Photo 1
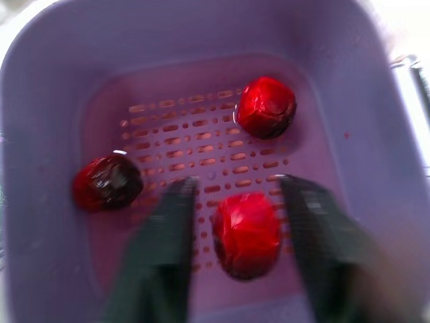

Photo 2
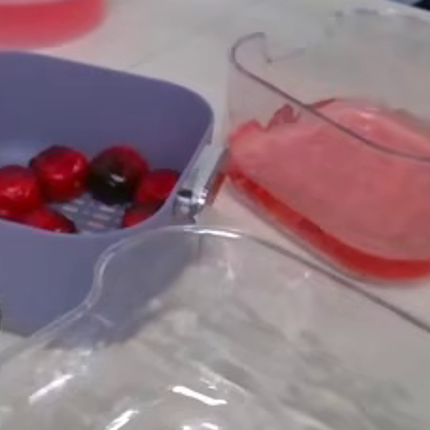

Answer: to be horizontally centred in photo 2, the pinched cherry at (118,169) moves right.
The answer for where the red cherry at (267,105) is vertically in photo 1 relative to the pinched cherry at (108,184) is up.
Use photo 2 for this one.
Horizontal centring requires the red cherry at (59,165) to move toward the right.
